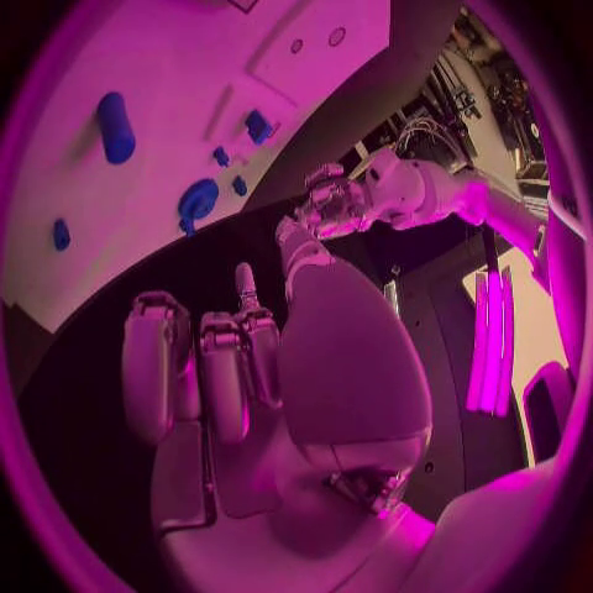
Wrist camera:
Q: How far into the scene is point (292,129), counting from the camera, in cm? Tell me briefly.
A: Looking through the camera, point (292,129) is about 21.0 centimeters away.
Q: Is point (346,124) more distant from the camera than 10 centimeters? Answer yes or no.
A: yes
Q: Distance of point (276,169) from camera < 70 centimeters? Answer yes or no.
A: yes
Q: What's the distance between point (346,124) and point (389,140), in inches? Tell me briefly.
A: A string stretched from point (346,124) to point (389,140) would measure 52.1 inches.
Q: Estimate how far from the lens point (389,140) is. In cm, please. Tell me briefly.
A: The depth of point (389,140) is 108.1 centimeters.
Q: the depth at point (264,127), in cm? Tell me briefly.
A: Point (264,127) has a depth from the camera of 13.2 centimeters.
